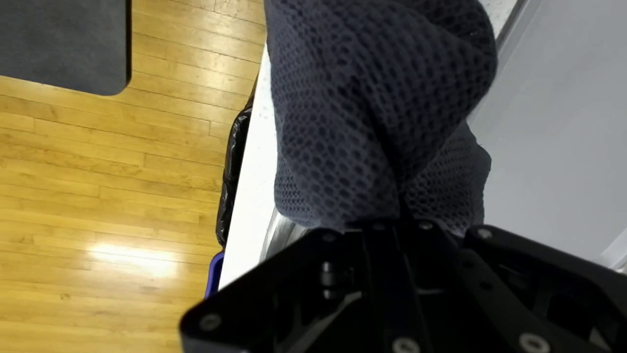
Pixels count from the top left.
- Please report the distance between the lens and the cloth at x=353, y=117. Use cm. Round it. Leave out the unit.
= 12
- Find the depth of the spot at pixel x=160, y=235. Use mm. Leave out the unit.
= 1491
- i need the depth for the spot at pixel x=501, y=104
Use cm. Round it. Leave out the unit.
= 33
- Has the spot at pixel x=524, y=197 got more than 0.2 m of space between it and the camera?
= yes
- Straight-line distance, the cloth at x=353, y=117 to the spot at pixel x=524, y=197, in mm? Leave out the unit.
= 344
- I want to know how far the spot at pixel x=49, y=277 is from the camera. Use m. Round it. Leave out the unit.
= 1.56
